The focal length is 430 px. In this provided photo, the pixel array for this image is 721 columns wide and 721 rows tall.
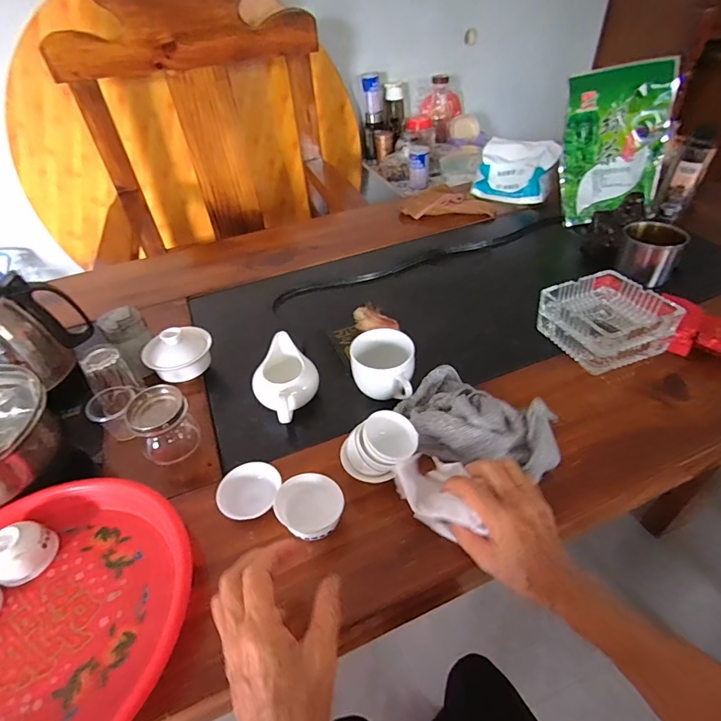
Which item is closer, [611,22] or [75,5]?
[75,5]

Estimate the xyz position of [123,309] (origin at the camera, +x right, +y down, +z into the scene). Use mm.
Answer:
(-310, -66, 564)

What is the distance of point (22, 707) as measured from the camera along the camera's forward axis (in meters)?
0.33

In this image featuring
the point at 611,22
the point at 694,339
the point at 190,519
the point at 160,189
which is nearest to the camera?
the point at 190,519

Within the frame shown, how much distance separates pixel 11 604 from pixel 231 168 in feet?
4.32

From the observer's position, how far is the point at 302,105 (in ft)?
4.45

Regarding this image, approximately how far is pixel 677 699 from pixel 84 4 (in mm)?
1854

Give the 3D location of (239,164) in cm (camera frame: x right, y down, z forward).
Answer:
(-38.9, -63.0, 139.8)

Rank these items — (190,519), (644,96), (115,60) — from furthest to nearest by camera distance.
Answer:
1. (115,60)
2. (644,96)
3. (190,519)

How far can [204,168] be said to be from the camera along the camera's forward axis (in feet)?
4.52

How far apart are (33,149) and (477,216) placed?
143.2 cm

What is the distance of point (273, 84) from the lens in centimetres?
142.5

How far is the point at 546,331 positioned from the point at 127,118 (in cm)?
147.8

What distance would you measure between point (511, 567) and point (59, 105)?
1725mm

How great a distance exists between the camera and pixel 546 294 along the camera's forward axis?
555 millimetres

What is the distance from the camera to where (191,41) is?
1182 mm

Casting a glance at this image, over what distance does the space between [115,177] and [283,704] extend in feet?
4.96

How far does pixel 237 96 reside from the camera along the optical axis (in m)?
1.47

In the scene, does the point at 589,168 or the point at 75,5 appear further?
the point at 75,5

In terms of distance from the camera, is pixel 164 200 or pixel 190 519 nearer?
pixel 190 519

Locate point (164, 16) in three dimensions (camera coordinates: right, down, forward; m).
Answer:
(-0.510, -0.895, 1.137)

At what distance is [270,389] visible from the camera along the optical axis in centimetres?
50.5

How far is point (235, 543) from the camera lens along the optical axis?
1.457 feet
